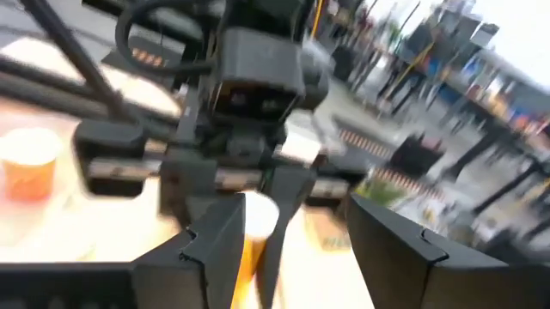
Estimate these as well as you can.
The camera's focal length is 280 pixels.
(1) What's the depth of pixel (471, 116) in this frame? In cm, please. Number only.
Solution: 445
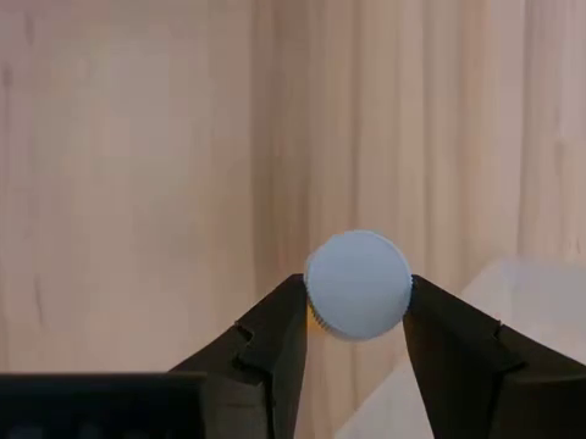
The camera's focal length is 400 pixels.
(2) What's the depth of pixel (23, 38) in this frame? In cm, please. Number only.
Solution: 18
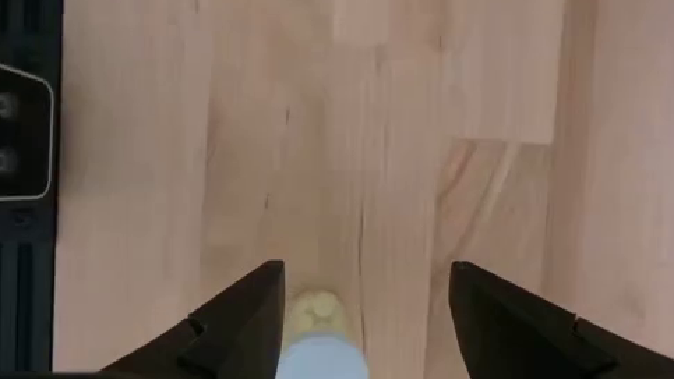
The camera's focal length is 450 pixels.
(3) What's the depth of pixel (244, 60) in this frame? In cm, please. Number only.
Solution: 17
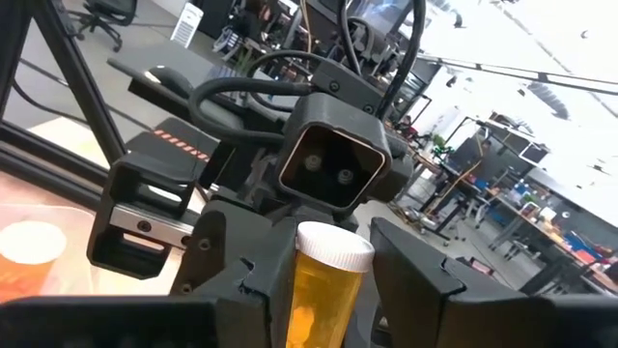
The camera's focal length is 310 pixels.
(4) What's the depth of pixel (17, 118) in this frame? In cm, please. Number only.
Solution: 44
